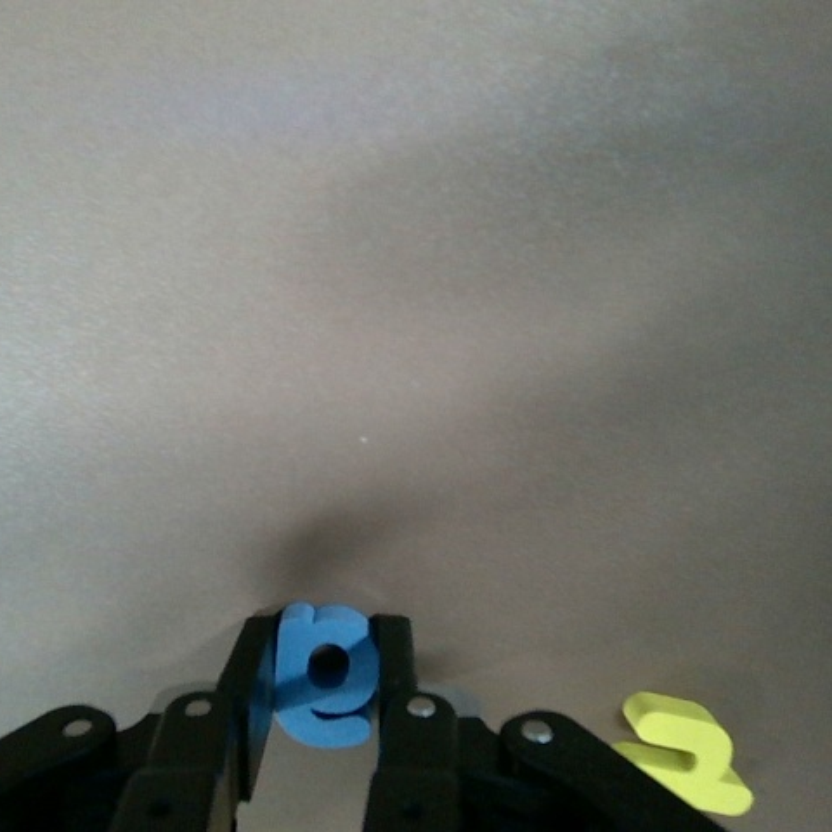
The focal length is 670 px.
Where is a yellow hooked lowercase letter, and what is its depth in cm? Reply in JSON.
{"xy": [685, 756], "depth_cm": 16.1}
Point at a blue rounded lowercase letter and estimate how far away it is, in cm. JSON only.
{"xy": [325, 682], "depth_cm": 15.1}
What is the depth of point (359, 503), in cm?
15.0
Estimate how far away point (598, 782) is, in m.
0.097
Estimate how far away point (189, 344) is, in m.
0.143
